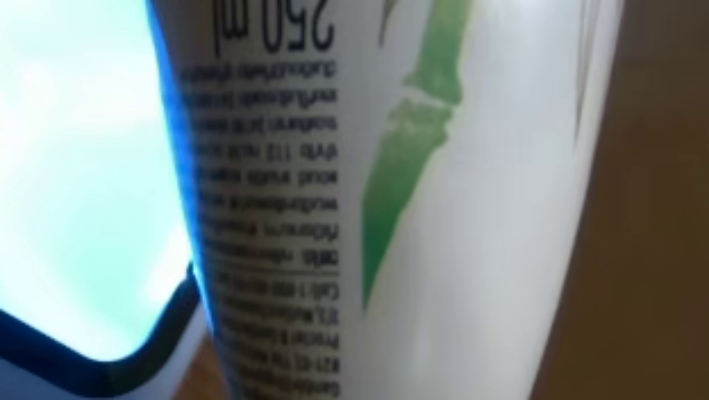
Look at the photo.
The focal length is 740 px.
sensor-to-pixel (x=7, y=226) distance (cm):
12
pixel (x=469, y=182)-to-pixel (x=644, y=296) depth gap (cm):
21
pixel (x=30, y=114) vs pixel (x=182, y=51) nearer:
pixel (x=182, y=51)
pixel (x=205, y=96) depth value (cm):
6
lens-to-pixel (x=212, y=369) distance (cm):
24
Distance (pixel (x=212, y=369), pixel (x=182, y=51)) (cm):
19
